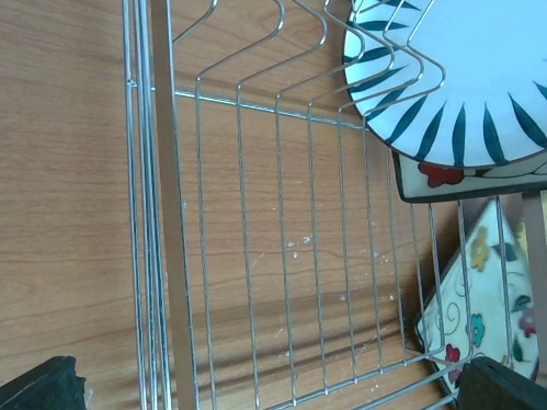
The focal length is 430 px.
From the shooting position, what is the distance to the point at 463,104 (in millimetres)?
319

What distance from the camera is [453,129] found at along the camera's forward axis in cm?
31.9

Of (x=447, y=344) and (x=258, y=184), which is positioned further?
(x=447, y=344)

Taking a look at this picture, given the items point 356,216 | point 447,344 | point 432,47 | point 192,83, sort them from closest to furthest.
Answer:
point 192,83 → point 432,47 → point 356,216 → point 447,344

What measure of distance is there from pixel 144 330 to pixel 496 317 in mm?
395

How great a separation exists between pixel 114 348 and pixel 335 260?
184mm

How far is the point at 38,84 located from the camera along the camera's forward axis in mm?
227

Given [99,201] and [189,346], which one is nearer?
[189,346]

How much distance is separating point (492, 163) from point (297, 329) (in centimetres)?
18.0

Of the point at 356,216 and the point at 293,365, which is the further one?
the point at 356,216

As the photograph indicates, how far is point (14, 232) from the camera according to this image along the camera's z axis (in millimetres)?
210

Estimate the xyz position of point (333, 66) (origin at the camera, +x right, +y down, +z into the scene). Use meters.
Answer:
(0.051, -0.118, 0.374)

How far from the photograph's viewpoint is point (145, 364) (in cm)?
23.1

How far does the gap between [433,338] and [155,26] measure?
0.366 m

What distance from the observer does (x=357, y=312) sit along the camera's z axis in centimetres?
35.6

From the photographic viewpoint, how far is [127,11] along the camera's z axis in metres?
0.258

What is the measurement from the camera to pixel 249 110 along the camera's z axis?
0.313m

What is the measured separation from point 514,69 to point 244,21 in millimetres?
194

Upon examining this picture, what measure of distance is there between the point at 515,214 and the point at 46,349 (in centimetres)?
53.9

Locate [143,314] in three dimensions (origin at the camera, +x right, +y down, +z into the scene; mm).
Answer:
(-76, 63, 244)

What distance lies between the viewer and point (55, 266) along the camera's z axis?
0.721 feet

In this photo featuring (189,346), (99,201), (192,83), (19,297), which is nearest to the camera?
(189,346)

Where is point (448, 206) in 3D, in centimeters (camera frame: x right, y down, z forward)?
(18.9, 0.2, 46.4)
